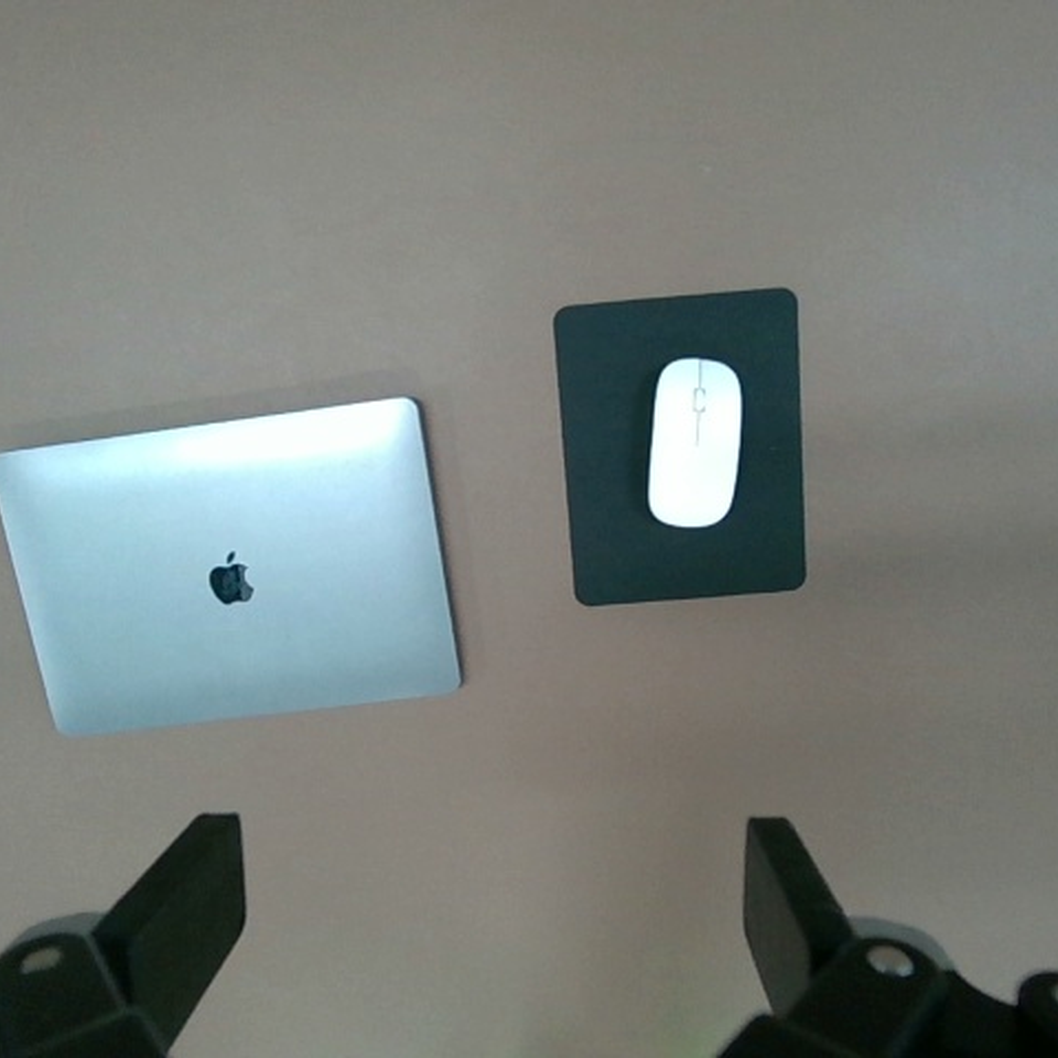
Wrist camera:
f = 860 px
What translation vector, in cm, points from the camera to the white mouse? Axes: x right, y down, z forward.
(9.8, -5.4, 56.7)
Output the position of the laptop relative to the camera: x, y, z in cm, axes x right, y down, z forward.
(-23.0, 2.4, 60.6)
